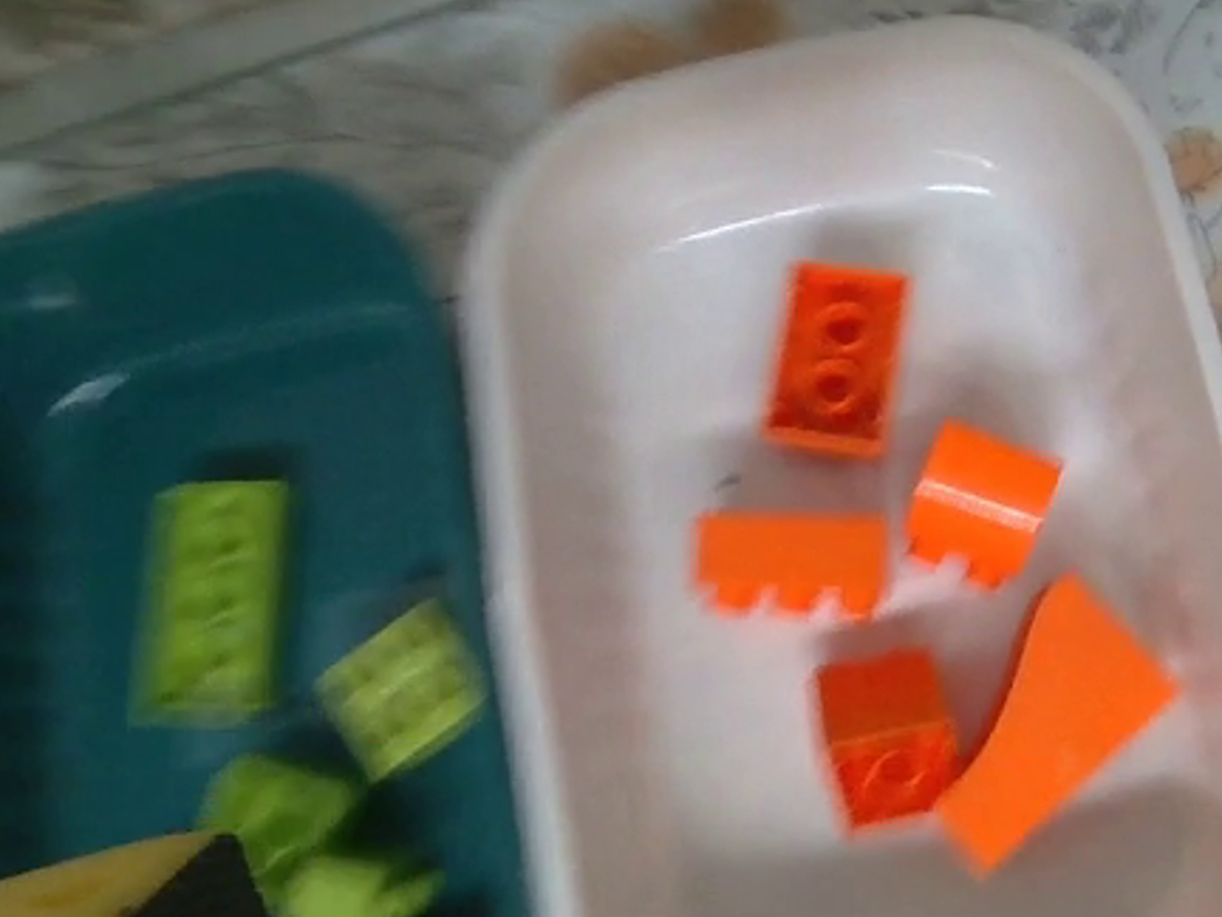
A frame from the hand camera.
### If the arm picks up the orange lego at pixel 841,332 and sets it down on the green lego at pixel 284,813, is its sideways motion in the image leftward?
yes

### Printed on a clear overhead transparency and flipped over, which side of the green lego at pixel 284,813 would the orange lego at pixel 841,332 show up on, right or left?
left

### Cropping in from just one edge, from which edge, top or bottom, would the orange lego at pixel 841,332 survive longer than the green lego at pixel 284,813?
bottom

